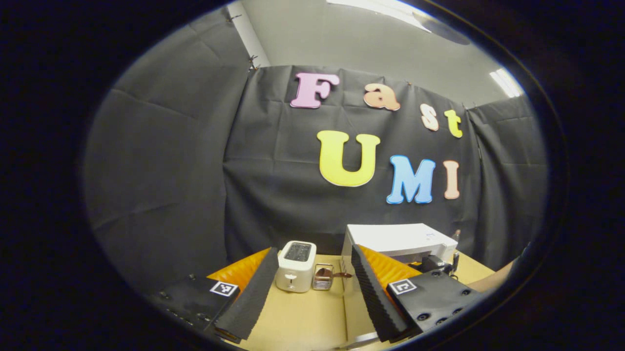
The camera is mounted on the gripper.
Query: How far from the camera would you say the point at 309,173 is? No need to be exact.
Result: I'd estimate 0.79 m.
Query: What is the distance between the point at 286,104 and the point at 398,175, measured point to point? No need to be exact.
Result: Just about 0.82 m.
Query: Give me the range from the camera to the point at 286,104. No need to be exact.
Result: About 0.83 m from the camera.
Query: For this image, determine the depth of the point at 414,192. No need to be exact.
Result: The camera is 0.81 m from the point at 414,192.
Query: 1.6 m — is the point at 398,175 closer than that to the camera? (Y/N)
Result: Y
Query: What distance separates the point at 244,246 from the camera? No need to be exact.
Result: About 0.77 m from the camera.
Query: Say how far the point at 295,106 is from the point at 395,100. No need to be exact.
Result: Approximately 0.67 m.
